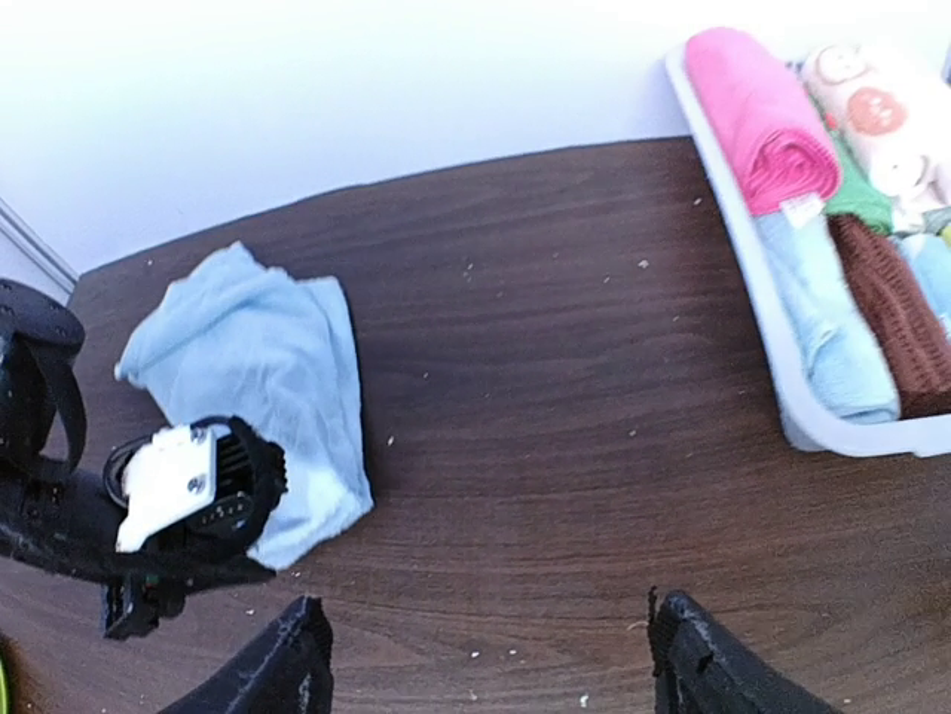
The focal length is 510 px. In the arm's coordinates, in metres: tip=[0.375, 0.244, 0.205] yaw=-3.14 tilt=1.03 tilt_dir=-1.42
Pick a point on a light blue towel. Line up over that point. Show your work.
Light blue towel: pixel (847, 368)
Going straight down, the gripper lands at: (572, 641)
Gap right in the picture ~ 0.154 m
Gap up in the picture ~ 0.100 m
Picture right, in the arm's axes = (cos(yaw), sin(yaw)) = (cos(-3.14), sin(-3.14)) = (-1.000, -0.002)
Picture up, in the arm's axes = (-sin(yaw), cos(yaw)) = (0.002, -1.000)
Move = gap right * picture right + gap up * picture up = 0.154 * (-1.000, -0.002) + 0.100 * (0.002, -1.000) = (-0.154, -0.100) m
New position = tip + move = (0.375, 0.244) + (-0.154, -0.100) = (0.221, 0.144) m
Distance to move = sqrt((-0.154)**2 + (-0.100)**2) = 0.184 m
Lined up before the move (within 0.02 m)? 0.184 >= 0.02, so no
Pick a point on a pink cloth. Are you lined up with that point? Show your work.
Pink cloth: pixel (777, 148)
Going straight down, the gripper lands at: (572, 641)
Gap right in the picture ~ 0.154 m
Gap up in the picture ~ 0.220 m
Picture right, in the arm's axes = (cos(yaw), sin(yaw)) = (cos(-3.14), sin(-3.14)) = (-1.000, -0.002)
Picture up, in the arm's axes = (-sin(yaw), cos(yaw)) = (0.002, -1.000)
Move = gap right * picture right + gap up * picture up = 0.154 * (-1.000, -0.002) + 0.220 * (0.002, -1.000) = (-0.154, -0.220) m
New position = tip + move = (0.375, 0.244) + (-0.154, -0.220) = (0.221, 0.024) m
Distance to move = sqrt((-0.154)**2 + (-0.220)**2) = 0.269 m
Lined up (within 0.02 m)? 0.269 >= 0.02, so no
